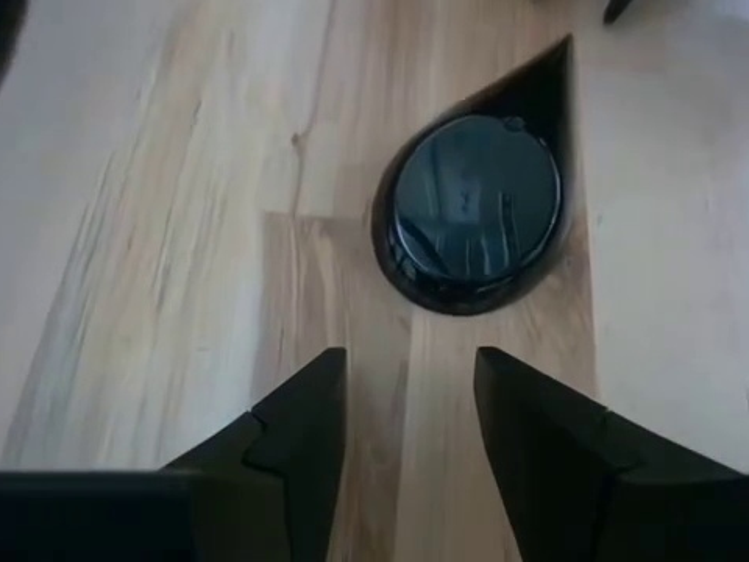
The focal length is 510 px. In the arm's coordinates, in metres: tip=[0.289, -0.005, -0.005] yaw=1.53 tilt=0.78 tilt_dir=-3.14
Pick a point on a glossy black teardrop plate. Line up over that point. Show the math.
Glossy black teardrop plate: at (453, 267)
Where the gripper would land: (413, 383)
Offset right in the image ~ 0.010 m
Offset up in the image ~ 0.026 m
Image right, in the arm's axes = (cos(yaw), sin(yaw)) = (cos(1.53), sin(1.53)) = (0.041, 0.999)
Image up, in the arm's axes = (-sin(yaw), cos(yaw)) = (-0.999, 0.041)
Move = offset right * image right + offset up * image up = 0.010 * (0.041, 0.999) + 0.026 * (-0.999, 0.041) = (-0.026, 0.011) m
Target = tip + move = (0.289, -0.005) + (-0.026, 0.011) = (0.263, 0.006) m
Distance to move = sqrt((-0.026)**2 + 0.011**2) = 0.028 m
Lined up already (within 0.02 m)? 0.028 >= 0.02, so no
